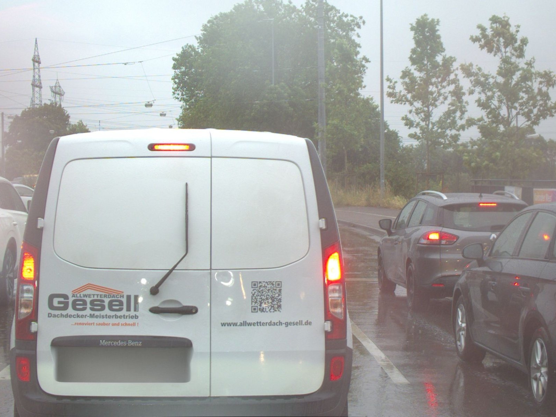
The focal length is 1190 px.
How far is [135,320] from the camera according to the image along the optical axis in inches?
225

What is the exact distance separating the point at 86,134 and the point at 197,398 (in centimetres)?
138

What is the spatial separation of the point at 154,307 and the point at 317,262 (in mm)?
826

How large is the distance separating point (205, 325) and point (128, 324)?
376mm

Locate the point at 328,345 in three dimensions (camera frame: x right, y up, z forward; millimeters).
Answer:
(249, -663, 5814)

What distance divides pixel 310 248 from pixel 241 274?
0.36 meters

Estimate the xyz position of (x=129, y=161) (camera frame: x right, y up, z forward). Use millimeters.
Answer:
(-727, 230, 5815)

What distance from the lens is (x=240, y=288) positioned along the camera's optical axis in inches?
228

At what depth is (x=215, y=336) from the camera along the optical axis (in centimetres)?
577

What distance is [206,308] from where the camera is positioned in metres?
5.75

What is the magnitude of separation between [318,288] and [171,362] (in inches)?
31.6

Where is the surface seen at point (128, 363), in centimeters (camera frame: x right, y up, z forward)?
(-72, -74, 573)

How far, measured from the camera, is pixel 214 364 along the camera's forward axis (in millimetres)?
5730

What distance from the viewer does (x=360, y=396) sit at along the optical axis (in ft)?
19.1

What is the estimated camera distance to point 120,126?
19.0 ft

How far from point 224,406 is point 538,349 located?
2.98 metres

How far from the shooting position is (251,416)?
5.86 metres

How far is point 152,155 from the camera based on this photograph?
5832mm
